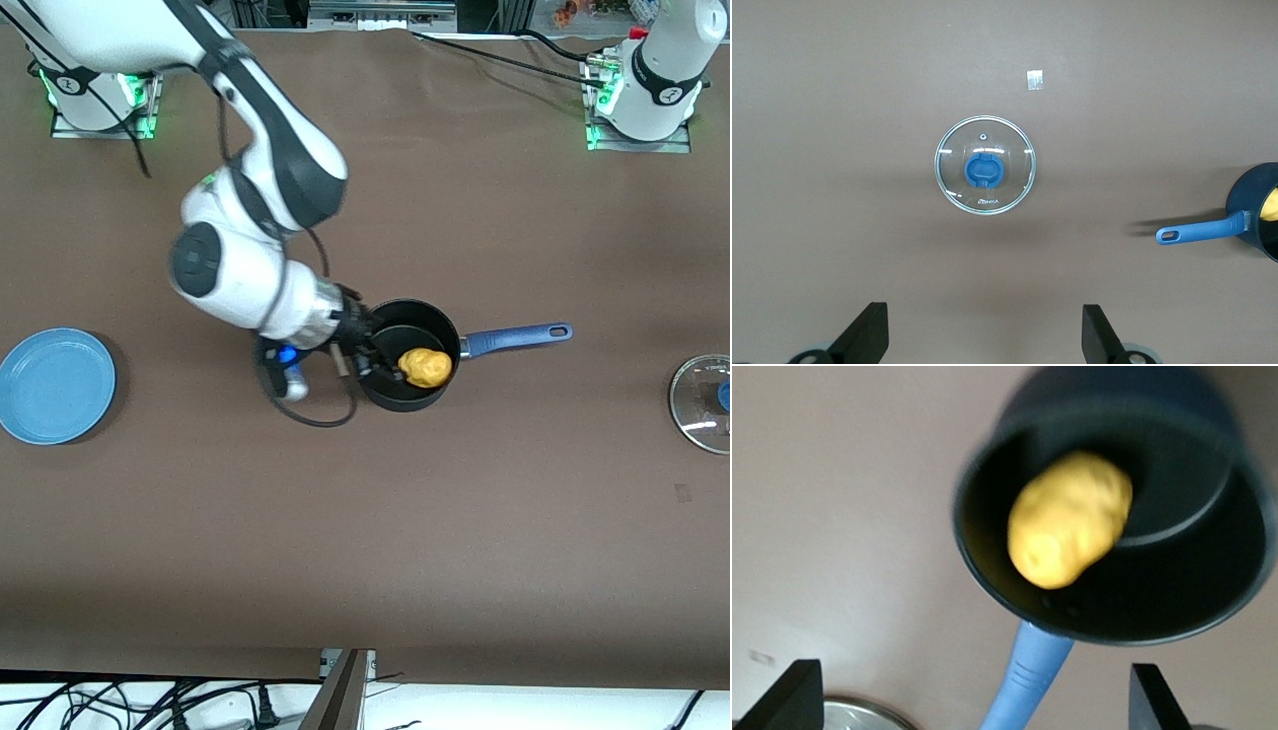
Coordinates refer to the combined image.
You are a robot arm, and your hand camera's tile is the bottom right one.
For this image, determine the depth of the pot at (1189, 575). Approx. 33.6cm.
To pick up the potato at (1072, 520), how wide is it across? Approx. 8.7cm.
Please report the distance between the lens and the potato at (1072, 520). Approx. 30.5cm.
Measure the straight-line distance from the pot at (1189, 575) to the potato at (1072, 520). Approx. 9.3cm.
